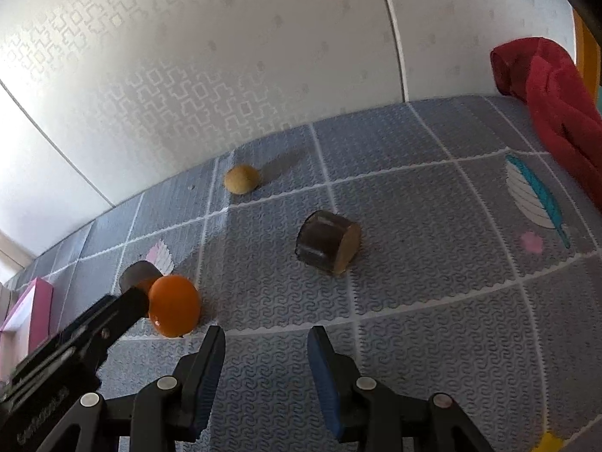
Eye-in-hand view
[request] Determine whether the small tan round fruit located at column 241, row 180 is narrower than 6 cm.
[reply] yes
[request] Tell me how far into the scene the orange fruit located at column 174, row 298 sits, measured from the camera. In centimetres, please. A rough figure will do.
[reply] 15
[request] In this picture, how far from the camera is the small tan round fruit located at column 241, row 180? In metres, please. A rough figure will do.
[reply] 0.21
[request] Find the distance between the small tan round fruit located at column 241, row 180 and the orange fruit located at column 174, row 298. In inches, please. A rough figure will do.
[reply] 4
